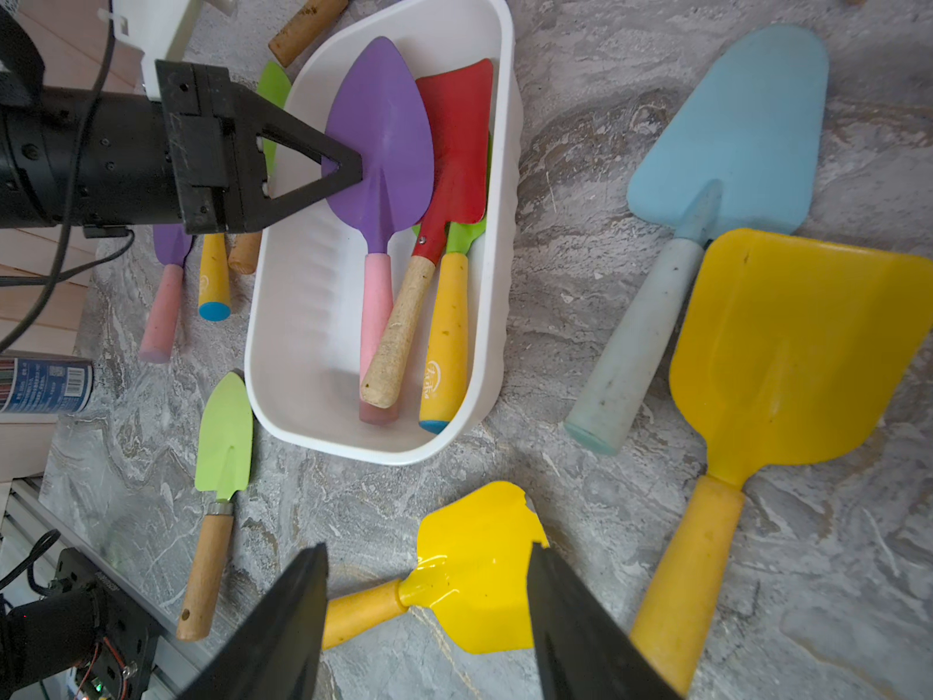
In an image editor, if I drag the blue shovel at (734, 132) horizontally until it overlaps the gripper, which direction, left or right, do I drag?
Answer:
Left.
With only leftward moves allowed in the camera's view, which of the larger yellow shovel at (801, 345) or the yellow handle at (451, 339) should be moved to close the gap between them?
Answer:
The larger yellow shovel.
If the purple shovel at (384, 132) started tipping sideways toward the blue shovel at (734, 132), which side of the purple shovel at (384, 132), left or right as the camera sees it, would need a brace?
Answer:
Right.
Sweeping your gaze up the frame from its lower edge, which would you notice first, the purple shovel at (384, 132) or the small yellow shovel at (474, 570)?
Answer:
The small yellow shovel.
